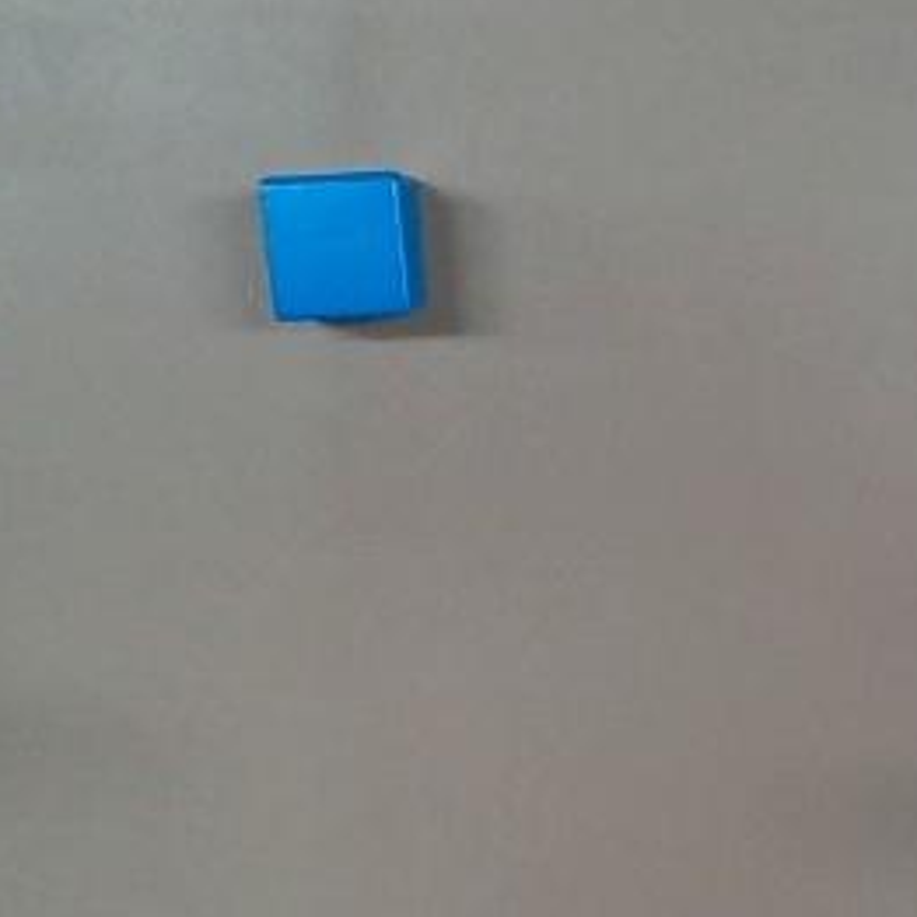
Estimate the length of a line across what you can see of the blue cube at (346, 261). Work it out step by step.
Actual span ≈ 5.2 cm
Edge pixels: (341, 174), (350, 325)
Span in pixels = √((350 − 341)² + (325 − 174)²) = 151 px
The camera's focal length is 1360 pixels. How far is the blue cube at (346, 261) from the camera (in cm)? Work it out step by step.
Depth = focal length × actual span / span in pixels = 1360 × 5.2 / 151 = 46.8 cm
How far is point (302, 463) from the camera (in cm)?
55.4
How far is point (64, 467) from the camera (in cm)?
55.4
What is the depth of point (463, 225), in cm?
52.6
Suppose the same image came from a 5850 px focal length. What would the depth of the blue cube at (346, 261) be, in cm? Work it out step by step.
Depth = focal length × actual span / span in pixels = 5850 × 5.2 / 151 = 201.5 cm
